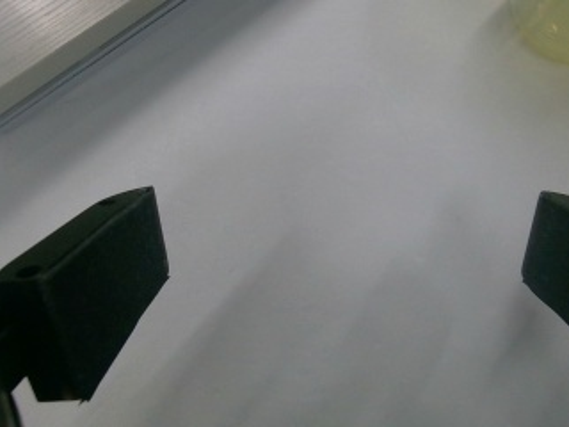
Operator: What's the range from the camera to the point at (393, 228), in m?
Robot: Approximately 0.129 m.
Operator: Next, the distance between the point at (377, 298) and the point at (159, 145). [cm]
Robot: Approximately 10.5 cm.
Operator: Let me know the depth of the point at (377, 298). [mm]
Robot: Approximately 120 mm.
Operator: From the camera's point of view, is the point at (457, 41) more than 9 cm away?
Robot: Yes.
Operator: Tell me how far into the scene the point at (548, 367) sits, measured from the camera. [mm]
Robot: Approximately 103 mm.
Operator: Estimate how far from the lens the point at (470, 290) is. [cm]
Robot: Approximately 11.6 cm.
